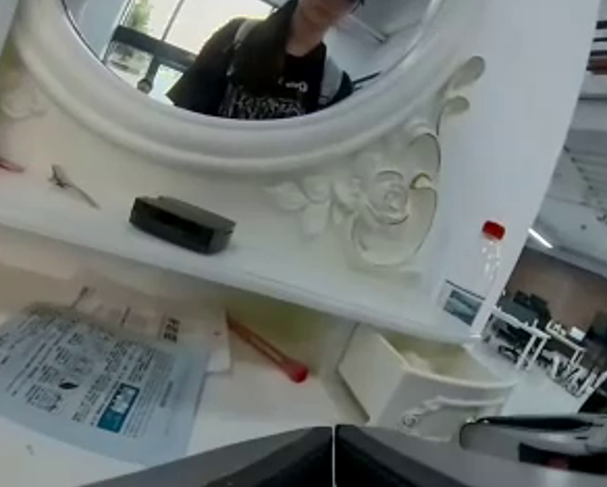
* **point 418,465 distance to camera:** 6.7 centimetres.
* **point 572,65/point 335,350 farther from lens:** Point 572,65.
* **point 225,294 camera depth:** 32.4 centimetres.
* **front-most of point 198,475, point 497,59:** Point 198,475.
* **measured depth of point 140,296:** 28.8 centimetres.
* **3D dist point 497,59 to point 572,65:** 29.4 centimetres.
